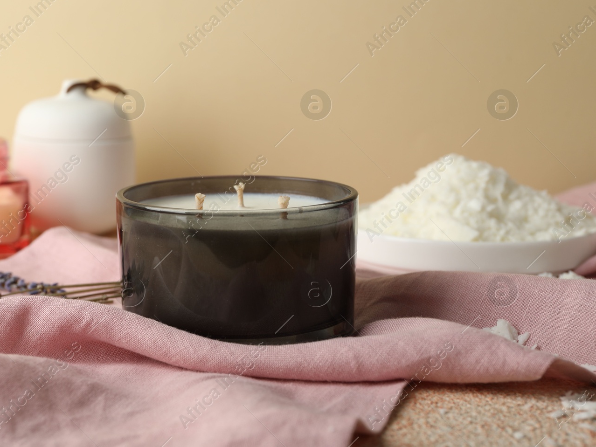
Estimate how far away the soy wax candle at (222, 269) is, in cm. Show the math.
Edge pixels: (119, 259), (355, 259)
True size: about 11.1 cm
Size in the image = 355 - 119 = 236 px
Focal length: about 1520 px
Depth = focal length * true size / size in the image = 1520 * 11.1 / 236 = 71.5 cm
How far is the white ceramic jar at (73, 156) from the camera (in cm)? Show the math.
Edge pixels: (73, 79), (74, 229)
True size: about 9.2 cm
Size in the image = sqrt((74 - 73)^2 + (229 - 79)^2) = 150 px
Depth = focal length * true size / size in the image = 1520 * 9.2 / 150 = 93.2 cm
